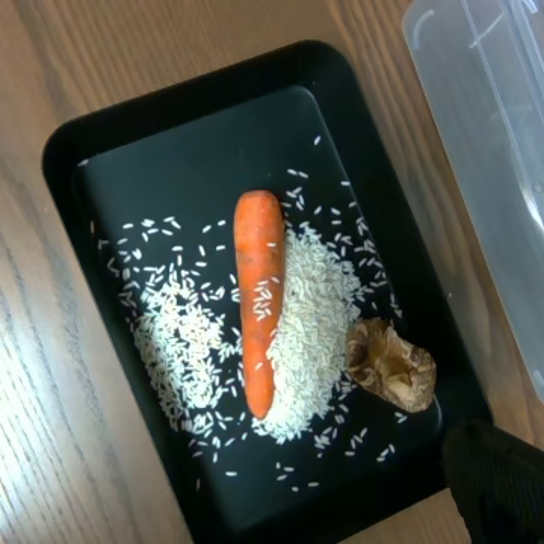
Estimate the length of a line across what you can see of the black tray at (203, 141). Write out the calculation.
Real size ≈ 19.6 cm
Opposite edges: (123, 364), (421, 242)
Size in the image = √((421 - 123)² + (364 - 242)²) = 322 px
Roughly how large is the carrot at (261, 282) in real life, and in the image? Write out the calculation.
Real size ≈ 13.3 cm
Opposite edges: (257, 191), (267, 409)
Size in the image = √((267 - 257)² + (409 - 191)²) = 218 px
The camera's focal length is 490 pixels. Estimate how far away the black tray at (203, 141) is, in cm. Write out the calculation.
Depth = focal length · real size / size in the image = 490 · 19.6 / 322 = 29.8 cm
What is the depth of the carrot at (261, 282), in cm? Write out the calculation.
Depth = focal length · real size / size in the image = 490 · 13.3 / 218 = 29.9 cm
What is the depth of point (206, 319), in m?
0.31
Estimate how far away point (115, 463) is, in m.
0.30
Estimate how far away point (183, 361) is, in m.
0.30
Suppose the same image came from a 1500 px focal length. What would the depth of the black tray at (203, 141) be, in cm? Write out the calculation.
Depth = focal length · real size / size in the image = 1500 · 19.6 / 322 = 91.3 cm
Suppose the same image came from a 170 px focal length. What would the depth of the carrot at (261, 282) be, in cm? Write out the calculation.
Depth = focal length · real size / size in the image = 170 · 13.3 / 218 = 10.4 cm
